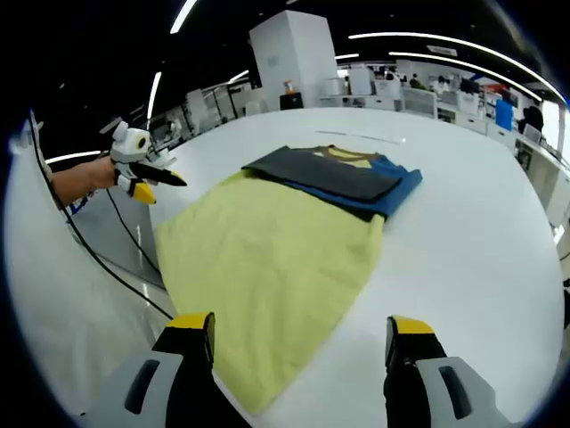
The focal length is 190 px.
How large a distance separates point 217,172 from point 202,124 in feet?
18.543

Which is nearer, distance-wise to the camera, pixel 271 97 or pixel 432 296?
pixel 432 296

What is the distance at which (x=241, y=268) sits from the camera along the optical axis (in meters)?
0.200

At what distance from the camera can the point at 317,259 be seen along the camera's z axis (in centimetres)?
18.8

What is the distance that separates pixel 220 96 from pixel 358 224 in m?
6.040

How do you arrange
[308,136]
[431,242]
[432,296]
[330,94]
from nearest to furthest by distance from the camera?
[432,296], [431,242], [308,136], [330,94]

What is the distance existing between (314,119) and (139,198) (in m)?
0.791

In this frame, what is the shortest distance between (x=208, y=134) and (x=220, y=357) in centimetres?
159.3

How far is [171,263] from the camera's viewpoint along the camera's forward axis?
0.233 meters

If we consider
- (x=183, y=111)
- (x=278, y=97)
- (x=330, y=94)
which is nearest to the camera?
(x=330, y=94)

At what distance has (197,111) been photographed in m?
4.286

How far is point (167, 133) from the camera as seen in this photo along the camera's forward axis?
409.8 cm

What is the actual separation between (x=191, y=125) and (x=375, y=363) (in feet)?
20.285

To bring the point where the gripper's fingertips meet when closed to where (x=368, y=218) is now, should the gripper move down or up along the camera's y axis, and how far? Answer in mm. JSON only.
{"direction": "up", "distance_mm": 65}

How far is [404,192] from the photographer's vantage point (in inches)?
9.11

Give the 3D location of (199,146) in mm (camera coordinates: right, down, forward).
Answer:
(-558, -474, 938)

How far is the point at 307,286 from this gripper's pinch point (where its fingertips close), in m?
0.039

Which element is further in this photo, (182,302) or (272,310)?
(182,302)

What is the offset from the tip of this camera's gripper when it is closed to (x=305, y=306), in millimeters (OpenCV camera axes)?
(-1, 12, 24)

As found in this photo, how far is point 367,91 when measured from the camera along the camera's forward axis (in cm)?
182.9

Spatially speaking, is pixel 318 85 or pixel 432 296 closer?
pixel 432 296

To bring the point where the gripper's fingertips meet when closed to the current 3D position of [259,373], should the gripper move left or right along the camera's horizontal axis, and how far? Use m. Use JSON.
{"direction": "left", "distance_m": 0.038}

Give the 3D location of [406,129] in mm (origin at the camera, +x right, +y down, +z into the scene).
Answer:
(372, -323, 483)

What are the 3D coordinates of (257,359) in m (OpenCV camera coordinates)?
(-0.029, 0.106, 0.122)

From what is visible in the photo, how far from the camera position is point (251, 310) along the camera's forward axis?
0.523 feet

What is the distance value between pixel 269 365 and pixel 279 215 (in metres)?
0.186

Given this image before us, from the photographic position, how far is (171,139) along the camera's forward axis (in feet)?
13.900
